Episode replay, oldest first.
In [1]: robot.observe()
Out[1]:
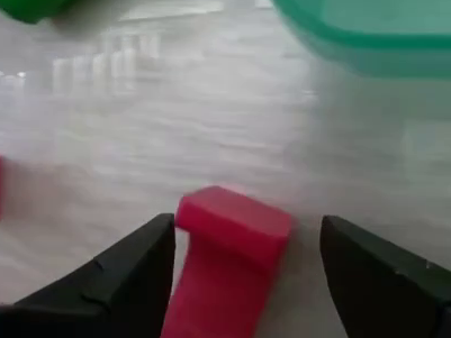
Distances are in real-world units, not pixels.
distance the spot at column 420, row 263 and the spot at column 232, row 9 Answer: About 3.9 inches.
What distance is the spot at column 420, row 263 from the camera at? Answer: Approximately 2.8 inches.
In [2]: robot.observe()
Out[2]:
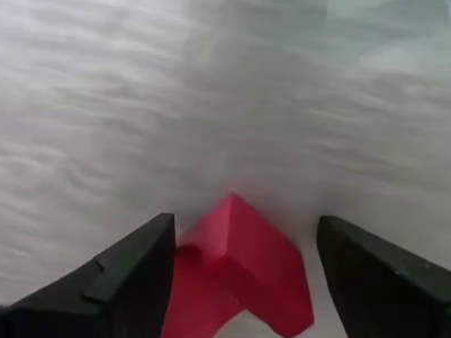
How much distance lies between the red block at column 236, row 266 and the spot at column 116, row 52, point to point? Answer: I'd say 2.6 inches.
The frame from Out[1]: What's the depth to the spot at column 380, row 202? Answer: Roughly 4.7 inches.
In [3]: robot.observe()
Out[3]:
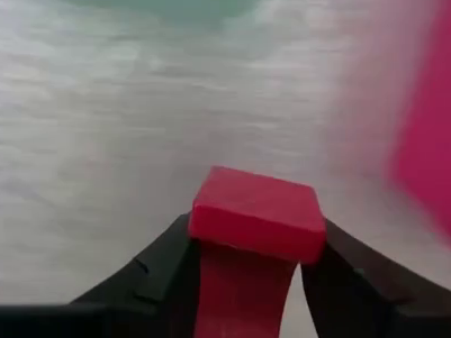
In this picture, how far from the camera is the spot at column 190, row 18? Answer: Looks like 6.4 inches.
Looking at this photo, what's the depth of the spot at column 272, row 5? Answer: It's about 6.4 inches away.
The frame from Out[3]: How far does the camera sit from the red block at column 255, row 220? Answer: 3.2 inches or so.
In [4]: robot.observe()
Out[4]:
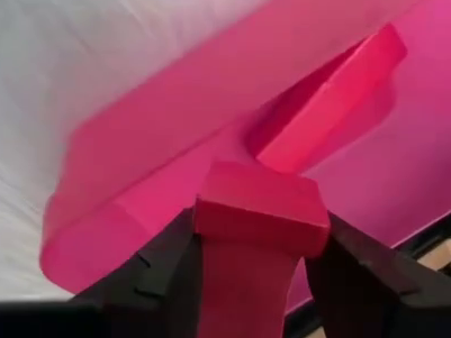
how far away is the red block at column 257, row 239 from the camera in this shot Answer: That's 3.3 inches.
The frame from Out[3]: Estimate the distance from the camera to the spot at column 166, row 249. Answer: Roughly 3.1 inches.
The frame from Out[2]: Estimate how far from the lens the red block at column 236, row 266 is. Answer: Estimated at 3.5 inches.
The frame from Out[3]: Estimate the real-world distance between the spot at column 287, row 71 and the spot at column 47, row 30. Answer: Approximately 4.3 inches.
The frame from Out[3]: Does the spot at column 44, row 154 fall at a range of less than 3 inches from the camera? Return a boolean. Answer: False
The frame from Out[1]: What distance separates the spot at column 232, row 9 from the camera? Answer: Around 5.0 inches.
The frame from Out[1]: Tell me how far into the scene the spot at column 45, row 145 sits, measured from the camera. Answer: Around 6.2 inches.
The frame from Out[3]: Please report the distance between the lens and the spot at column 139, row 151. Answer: Approximately 7.1 inches.
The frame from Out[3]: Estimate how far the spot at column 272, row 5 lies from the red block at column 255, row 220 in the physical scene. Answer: About 4.6 inches.
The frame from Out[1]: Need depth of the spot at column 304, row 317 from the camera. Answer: The camera is 5.1 inches from the spot at column 304, row 317.
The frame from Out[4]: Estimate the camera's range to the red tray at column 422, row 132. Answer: The red tray at column 422, row 132 sits about 8.3 inches away.
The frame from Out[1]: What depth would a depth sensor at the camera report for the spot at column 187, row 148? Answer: It's 5.4 inches away.
